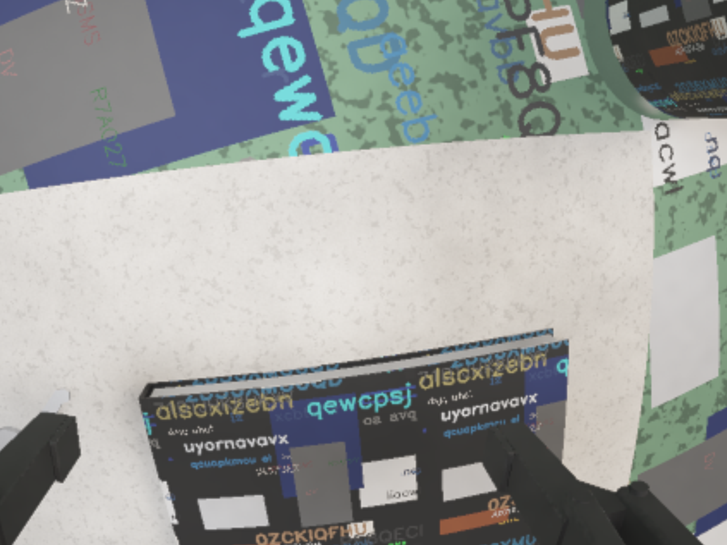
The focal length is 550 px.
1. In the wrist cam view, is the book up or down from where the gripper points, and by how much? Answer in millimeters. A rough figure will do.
down: 38 mm
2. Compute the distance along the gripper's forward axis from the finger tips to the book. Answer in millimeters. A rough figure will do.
31 mm
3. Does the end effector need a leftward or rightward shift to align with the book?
right
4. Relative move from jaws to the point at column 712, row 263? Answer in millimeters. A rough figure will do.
right: 169 mm, up: 37 mm and forward: 46 mm
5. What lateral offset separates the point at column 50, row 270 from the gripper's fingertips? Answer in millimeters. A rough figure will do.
left: 78 mm
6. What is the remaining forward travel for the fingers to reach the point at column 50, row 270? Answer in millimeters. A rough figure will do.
45 mm
